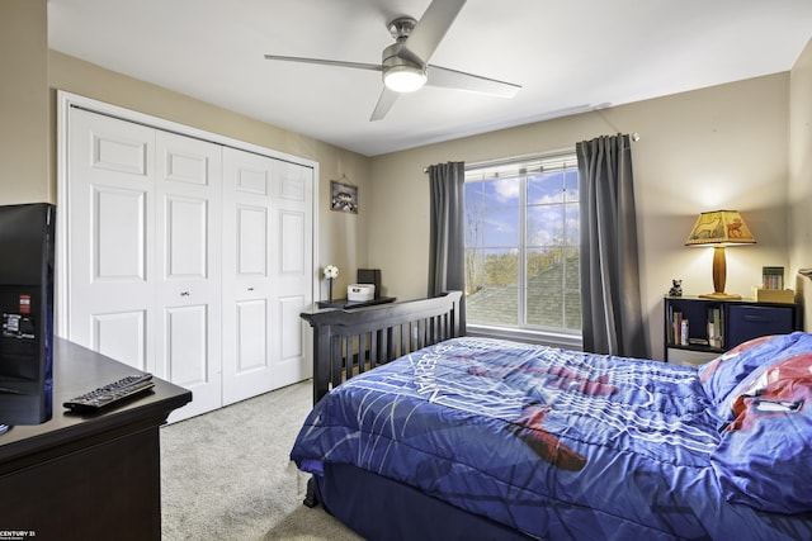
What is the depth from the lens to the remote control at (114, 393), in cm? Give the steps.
Edge pixels: (67, 411), (153, 376)
True size across the view ≈ 23.9 cm
Size in pixels = √((153 − 67)² + (411 − 376)²) = 93 px
Focal length ≈ 380 px
Depth = focal length × true size ÷ size in pixels = 380 × 23.9 ÷ 93 = 97.7 cm
